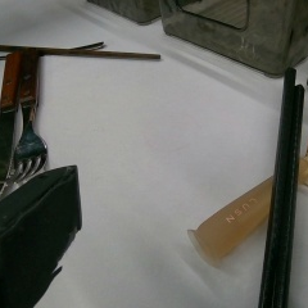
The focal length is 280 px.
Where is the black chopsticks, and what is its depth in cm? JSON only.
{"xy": [284, 193], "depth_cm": 14.1}
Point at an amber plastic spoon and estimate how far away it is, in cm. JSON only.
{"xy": [248, 212], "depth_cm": 13.7}
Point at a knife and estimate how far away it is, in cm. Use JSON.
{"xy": [1, 135], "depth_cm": 21.1}
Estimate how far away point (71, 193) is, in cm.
7.8
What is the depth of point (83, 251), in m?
0.147
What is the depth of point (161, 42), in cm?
28.8
